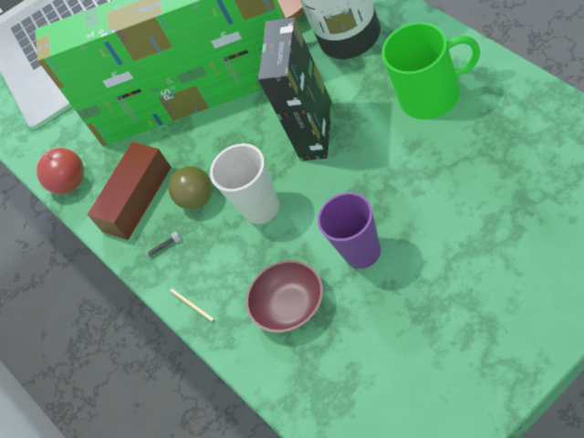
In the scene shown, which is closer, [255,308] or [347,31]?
[255,308]

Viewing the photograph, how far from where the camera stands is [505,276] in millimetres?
1271

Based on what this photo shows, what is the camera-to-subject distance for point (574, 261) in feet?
4.12

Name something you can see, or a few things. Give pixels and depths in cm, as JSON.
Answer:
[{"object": "box", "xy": [296, 88], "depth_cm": 132.5}, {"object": "mug", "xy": [431, 82], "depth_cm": 136.2}]

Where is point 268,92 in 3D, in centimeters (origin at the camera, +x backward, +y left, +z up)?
(-132.7, 2.8, 15.0)

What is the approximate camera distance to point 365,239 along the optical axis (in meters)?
1.28

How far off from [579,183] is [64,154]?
0.67 m

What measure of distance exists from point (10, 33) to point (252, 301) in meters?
0.68

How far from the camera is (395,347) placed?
1266 mm

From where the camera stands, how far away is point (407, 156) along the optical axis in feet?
4.59

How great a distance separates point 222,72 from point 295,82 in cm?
19.4

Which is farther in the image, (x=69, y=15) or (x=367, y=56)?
(x=69, y=15)

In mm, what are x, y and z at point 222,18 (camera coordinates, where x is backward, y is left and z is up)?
(-1412, 88, 252)

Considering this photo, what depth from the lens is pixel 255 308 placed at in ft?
4.37

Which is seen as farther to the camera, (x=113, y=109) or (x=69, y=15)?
(x=69, y=15)

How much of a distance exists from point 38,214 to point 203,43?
116.2cm

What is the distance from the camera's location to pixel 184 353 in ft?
7.17

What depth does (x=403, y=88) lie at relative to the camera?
137.6 centimetres
